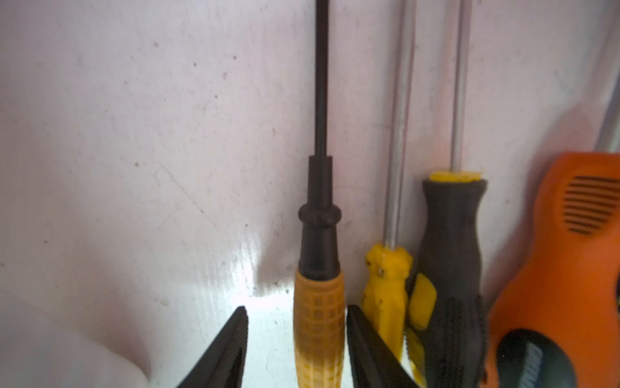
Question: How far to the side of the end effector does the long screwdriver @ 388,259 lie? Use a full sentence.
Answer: Laterally, the long screwdriver @ 388,259 lies away from the gripper tips by 0.031 m right.

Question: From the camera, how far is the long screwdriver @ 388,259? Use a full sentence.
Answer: The long screwdriver @ 388,259 appears at a camera distance of 0.079 m.

